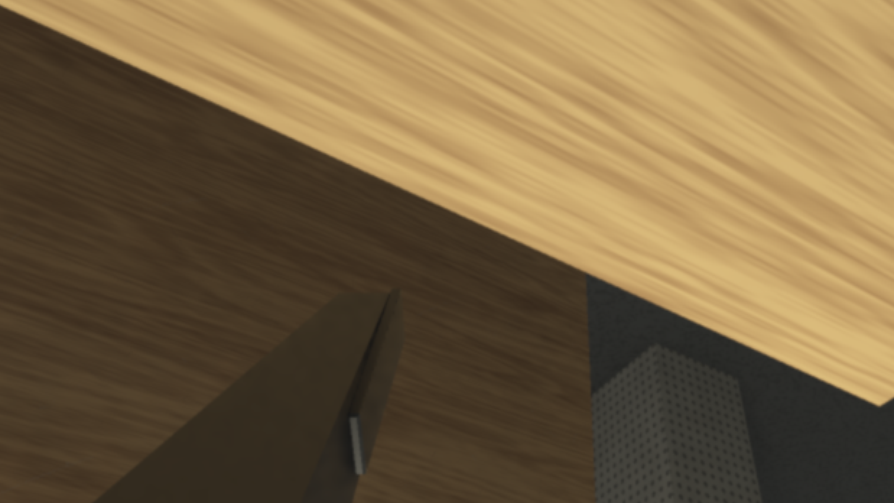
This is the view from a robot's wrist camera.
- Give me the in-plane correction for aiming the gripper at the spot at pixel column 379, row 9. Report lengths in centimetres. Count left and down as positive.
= (+7.3, -0.2)
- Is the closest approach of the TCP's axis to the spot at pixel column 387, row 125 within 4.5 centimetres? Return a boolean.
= false
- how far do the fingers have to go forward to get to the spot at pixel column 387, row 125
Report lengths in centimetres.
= 20.3
